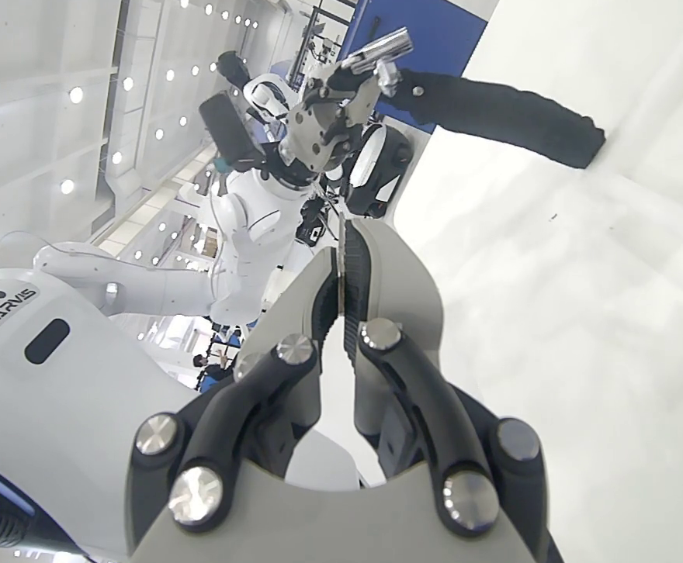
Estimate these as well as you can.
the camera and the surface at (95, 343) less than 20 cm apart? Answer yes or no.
no
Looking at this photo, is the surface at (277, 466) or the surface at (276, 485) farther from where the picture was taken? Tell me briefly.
The surface at (277, 466) is further away.
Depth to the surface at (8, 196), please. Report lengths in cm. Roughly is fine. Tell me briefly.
Maybe 352 cm.
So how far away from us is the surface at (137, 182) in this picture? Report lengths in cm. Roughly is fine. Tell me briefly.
I'd estimate 566 cm.
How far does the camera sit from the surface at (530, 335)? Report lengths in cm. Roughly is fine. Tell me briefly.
40 cm from the camera.
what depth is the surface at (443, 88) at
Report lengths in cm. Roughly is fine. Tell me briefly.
Looks like 30 cm.
